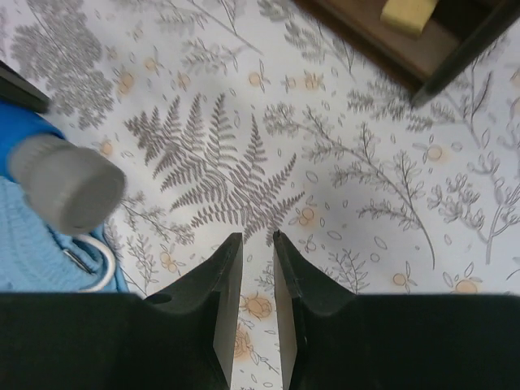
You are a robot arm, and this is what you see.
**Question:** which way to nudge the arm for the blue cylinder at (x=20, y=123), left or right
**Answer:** left

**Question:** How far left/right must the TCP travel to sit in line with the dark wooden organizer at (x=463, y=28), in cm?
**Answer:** right: 10 centimeters

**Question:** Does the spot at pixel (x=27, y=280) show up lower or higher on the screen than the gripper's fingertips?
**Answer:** lower

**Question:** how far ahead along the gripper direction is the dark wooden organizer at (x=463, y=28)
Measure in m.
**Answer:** 0.09 meters

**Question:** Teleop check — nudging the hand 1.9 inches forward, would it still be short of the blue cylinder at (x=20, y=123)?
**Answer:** no

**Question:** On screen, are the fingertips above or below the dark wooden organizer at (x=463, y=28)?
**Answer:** below

